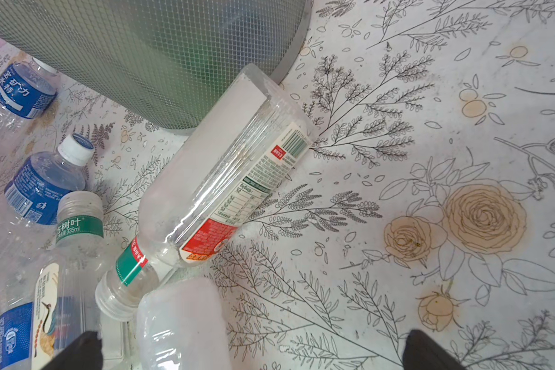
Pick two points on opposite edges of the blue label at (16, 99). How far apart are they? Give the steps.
True span ≈ 4.7 cm
Opposite edges: (9, 110), (30, 83)
Span in the image = √((30 − 9)² + (110 − 83)²) = 34 px
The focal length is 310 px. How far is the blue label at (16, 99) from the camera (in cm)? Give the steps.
Depth = focal length × true span / span in the image = 310 × 4.7 / 34 = 42.9 cm
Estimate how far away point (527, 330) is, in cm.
15.6
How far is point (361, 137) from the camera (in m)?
0.228
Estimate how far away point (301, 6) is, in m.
0.261
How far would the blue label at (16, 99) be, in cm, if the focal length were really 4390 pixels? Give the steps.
Depth = focal length × true span / span in the image = 4390 × 4.7 / 34 = 606.9 cm
